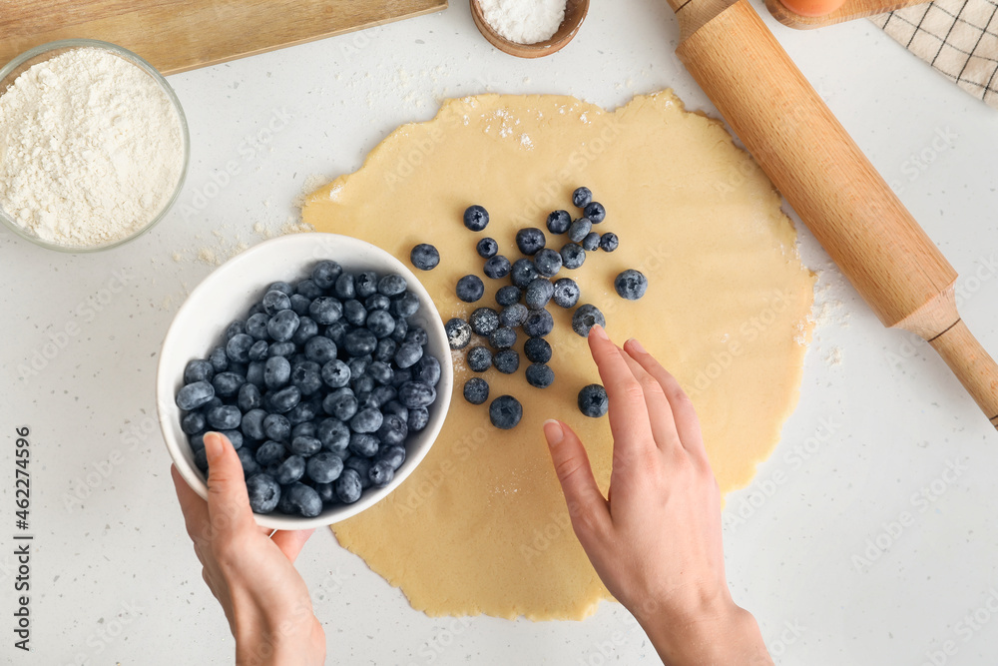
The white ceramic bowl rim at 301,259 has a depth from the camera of 15.4 inches.
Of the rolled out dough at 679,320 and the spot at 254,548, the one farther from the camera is the rolled out dough at 679,320.
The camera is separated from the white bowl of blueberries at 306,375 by 14.6 inches.
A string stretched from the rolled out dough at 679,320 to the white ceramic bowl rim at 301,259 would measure 9.1 inches.
